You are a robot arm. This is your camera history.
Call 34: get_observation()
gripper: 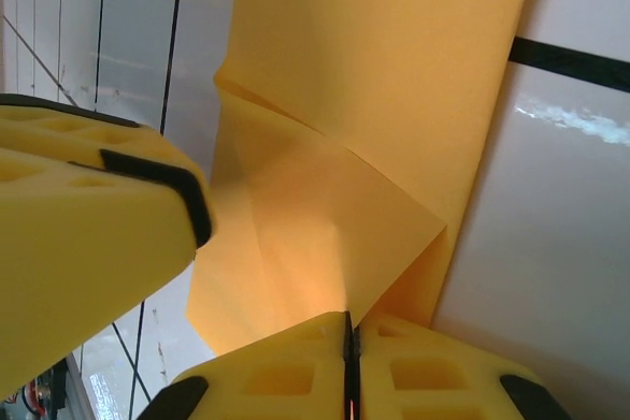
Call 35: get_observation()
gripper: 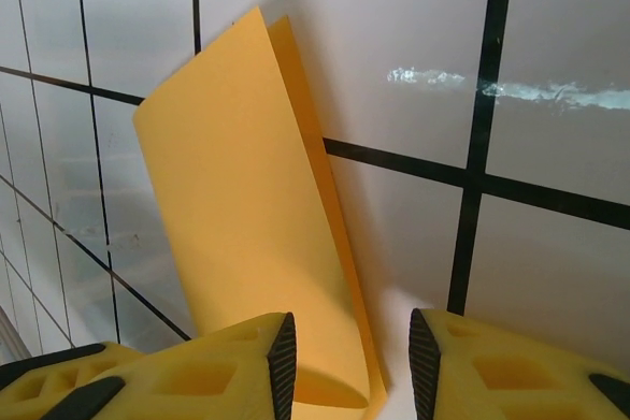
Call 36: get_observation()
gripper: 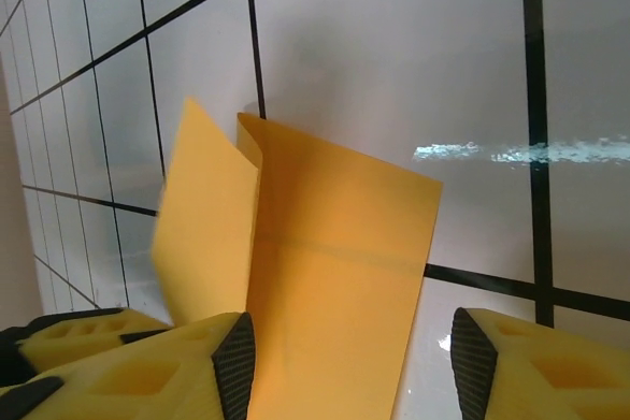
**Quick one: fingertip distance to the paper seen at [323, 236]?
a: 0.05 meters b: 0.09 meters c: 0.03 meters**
a: 0.05 meters

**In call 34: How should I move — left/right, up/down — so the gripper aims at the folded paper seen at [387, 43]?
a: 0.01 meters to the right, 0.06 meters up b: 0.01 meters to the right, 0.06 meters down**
a: 0.01 meters to the right, 0.06 meters up

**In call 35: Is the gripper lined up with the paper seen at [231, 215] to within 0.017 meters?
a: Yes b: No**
b: No

